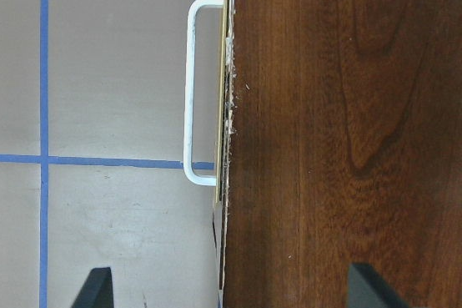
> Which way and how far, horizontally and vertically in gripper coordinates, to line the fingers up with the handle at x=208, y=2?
left: 4 millimetres, then up: 152 millimetres
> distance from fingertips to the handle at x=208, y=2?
246 millimetres
